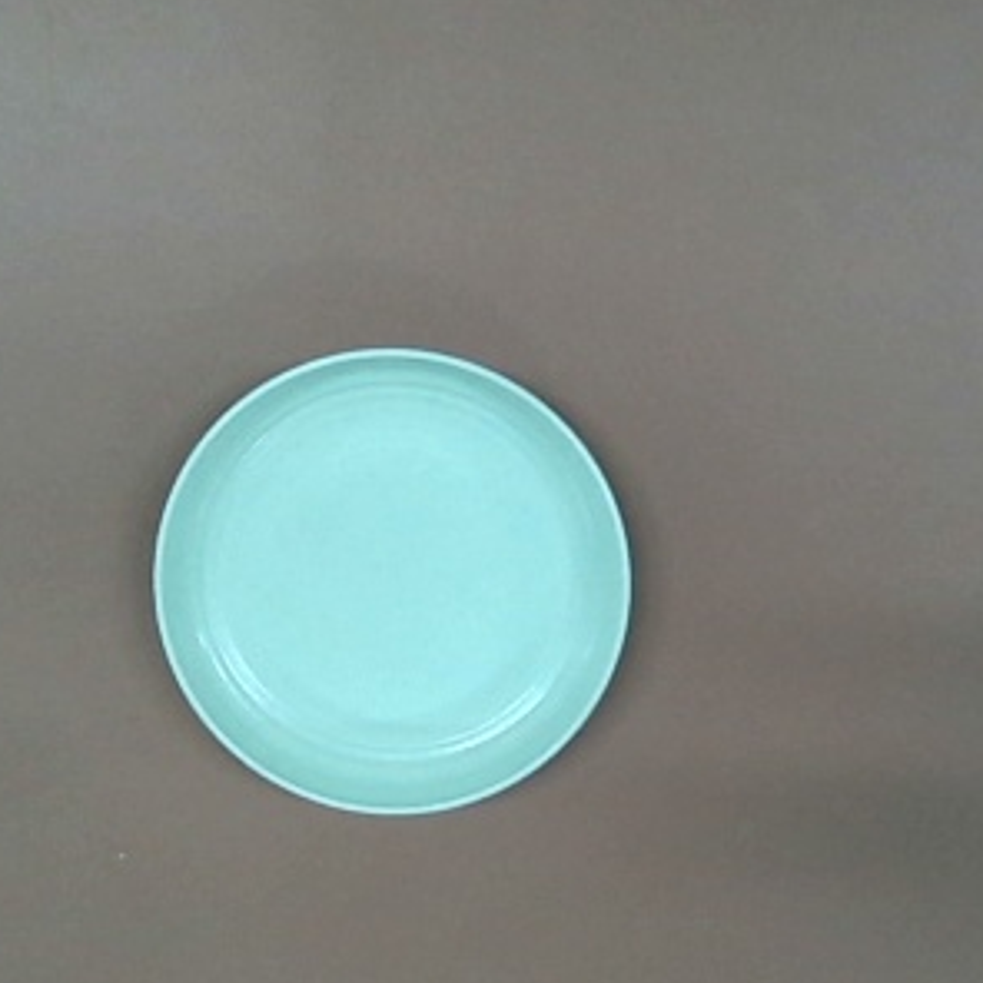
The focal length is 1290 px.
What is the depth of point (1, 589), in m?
0.566
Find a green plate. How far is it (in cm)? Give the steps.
Pixel: (390, 539)
Edge pixels: (157, 581), (629, 581)
Size in pixels = 629 − 157 = 472 px
Physical size ≈ 19.8 cm
Distance from the camera = focal length × physical size / size in pixels = 1290 × 19.8 / 472 = 54.1 cm
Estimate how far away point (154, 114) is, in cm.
52.6
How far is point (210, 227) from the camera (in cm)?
53.4
